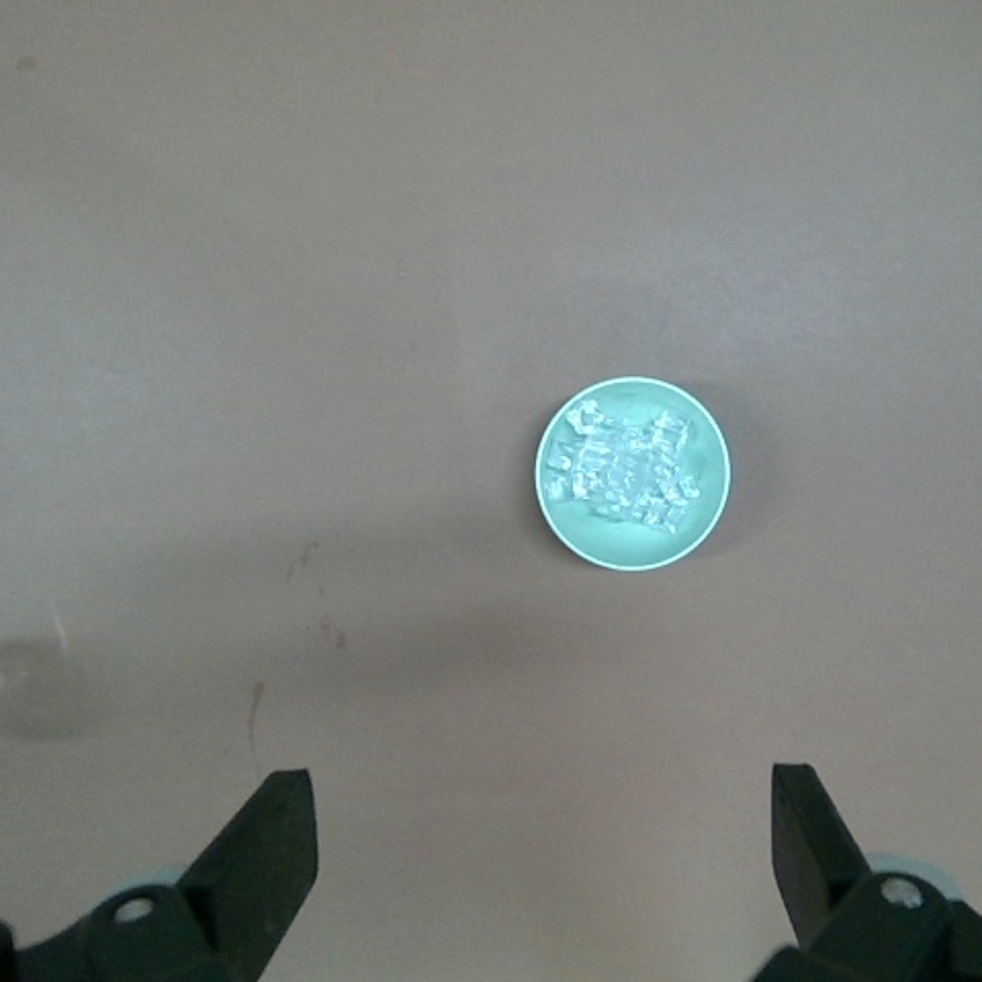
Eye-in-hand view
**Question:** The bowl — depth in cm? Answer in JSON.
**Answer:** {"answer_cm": 57.8}

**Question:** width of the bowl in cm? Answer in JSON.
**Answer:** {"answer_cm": 13.7}

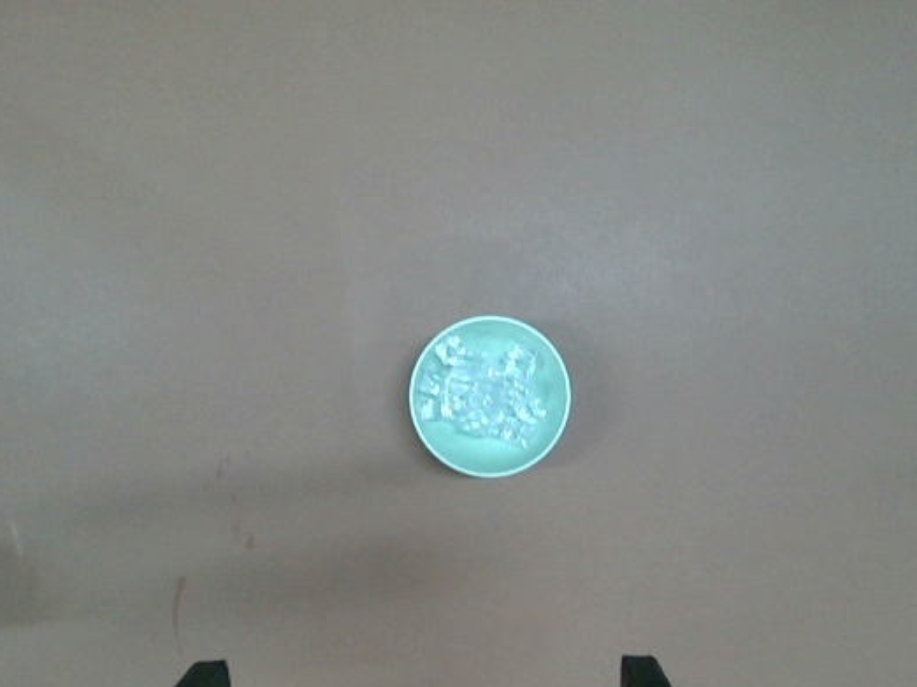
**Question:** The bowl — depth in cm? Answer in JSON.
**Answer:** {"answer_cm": 59.8}

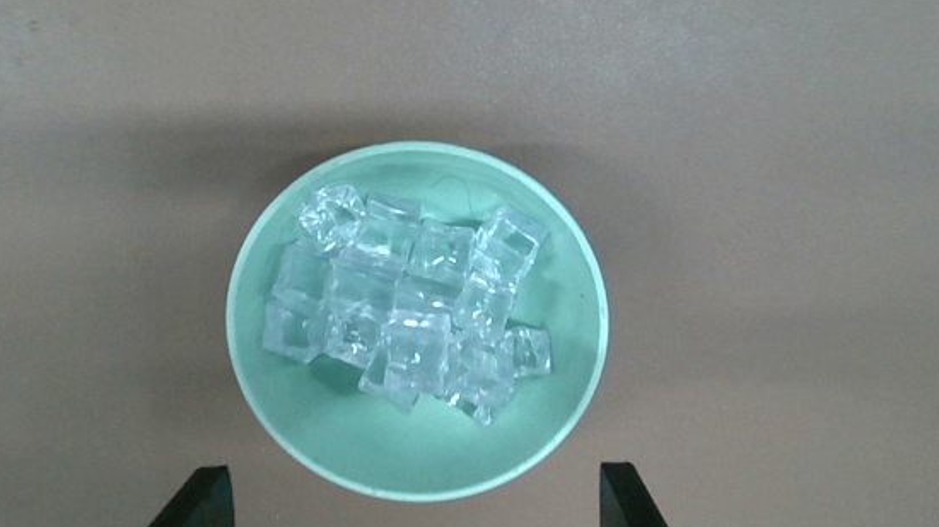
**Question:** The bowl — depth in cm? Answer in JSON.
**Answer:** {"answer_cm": 26.7}

